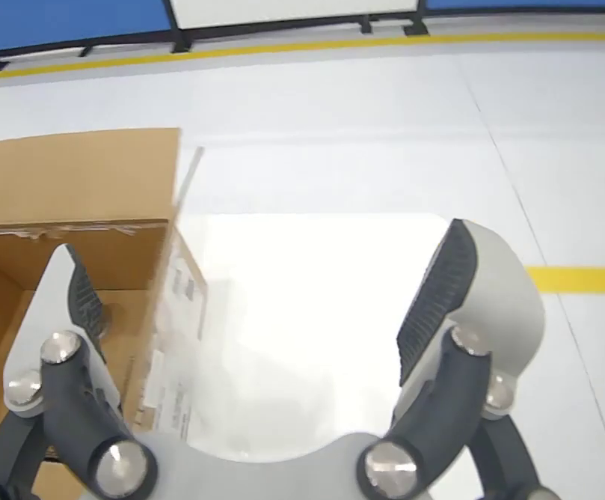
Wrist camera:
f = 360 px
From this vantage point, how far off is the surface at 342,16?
around 202 centimeters

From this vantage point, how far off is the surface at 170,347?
around 39 centimeters

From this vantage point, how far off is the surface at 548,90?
around 170 centimeters

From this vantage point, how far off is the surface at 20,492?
around 7 centimeters

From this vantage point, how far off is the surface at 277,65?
around 191 centimeters

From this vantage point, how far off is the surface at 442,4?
around 194 centimeters

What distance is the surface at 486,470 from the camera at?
around 9 centimeters

